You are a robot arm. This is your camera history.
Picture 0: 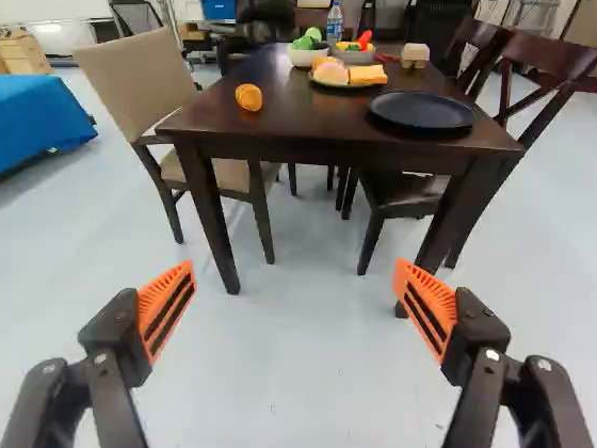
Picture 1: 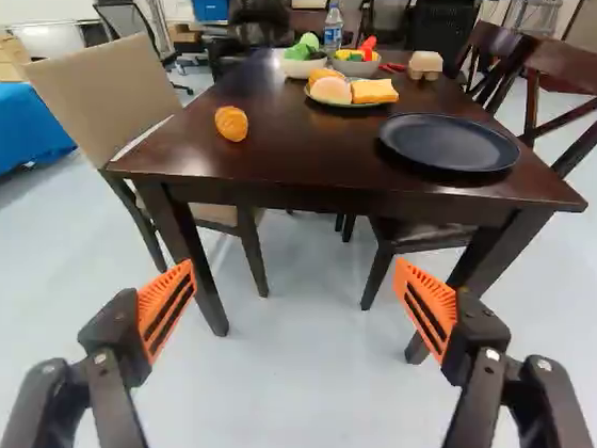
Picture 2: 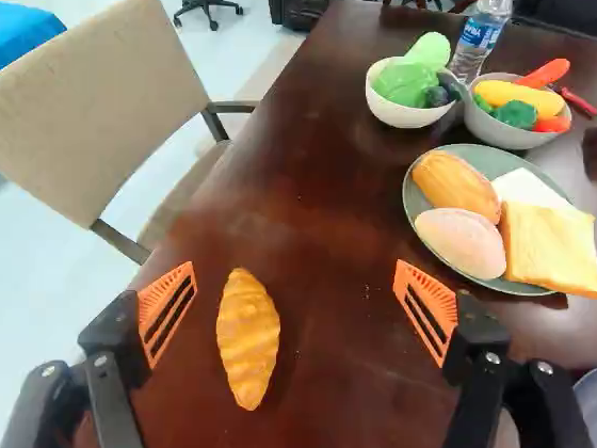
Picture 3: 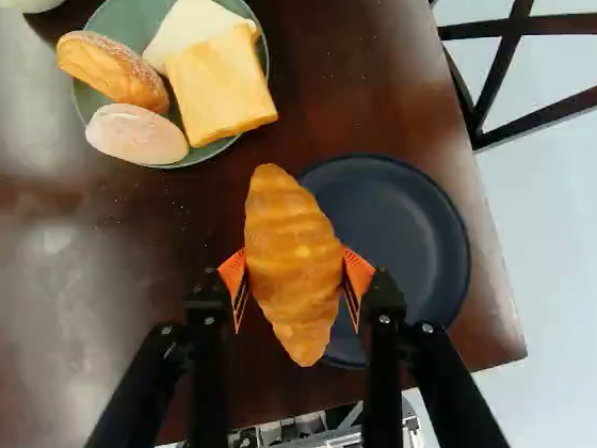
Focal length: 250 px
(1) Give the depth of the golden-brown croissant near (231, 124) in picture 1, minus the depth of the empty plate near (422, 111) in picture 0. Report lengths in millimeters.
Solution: -119
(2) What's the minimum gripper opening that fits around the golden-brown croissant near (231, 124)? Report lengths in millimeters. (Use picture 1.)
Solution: 68
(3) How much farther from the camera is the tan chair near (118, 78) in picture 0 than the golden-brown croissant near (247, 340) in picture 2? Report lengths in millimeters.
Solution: 525
